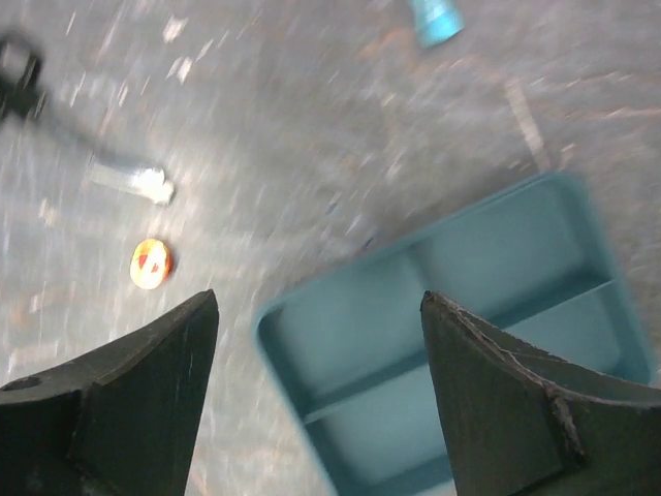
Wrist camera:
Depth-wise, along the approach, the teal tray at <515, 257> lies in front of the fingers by 4 inches.
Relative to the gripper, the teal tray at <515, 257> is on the right.
